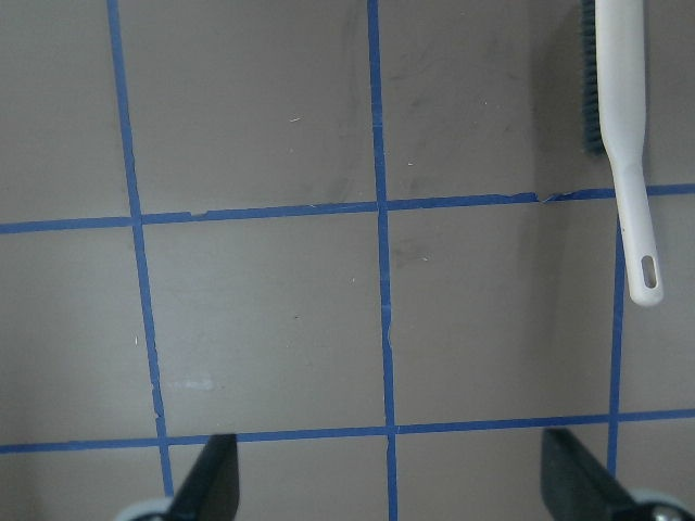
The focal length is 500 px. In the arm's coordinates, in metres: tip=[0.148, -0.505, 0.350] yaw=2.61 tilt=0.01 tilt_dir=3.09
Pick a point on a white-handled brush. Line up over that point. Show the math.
White-handled brush: pixel (619, 18)
Spot straight below the gripper: (362, 284)
Offset right in the picture ≈ 0.215 m
Offset up in the picture ≈ 0.228 m
Picture right, in the arm's axes = (cos(yaw), sin(yaw)) = (cos(2.61), sin(2.61)) = (-0.862, 0.507)
Picture up, in the arm's axes = (-sin(yaw), cos(yaw)) = (-0.507, -0.862)
Move = offset right × picture right + offset up × picture up = 0.215 × (-0.862, 0.507) + 0.228 × (-0.507, -0.862) = (-0.301, -0.088) m
Target = tip + move = (0.148, -0.505) + (-0.301, -0.088) = (-0.153, -0.593) m
Distance to move = √((-0.301)² + (-0.088)²) = 0.314 m
Lined up before moving (within 0.02 m)? 0.314 ≥ 0.02, so no
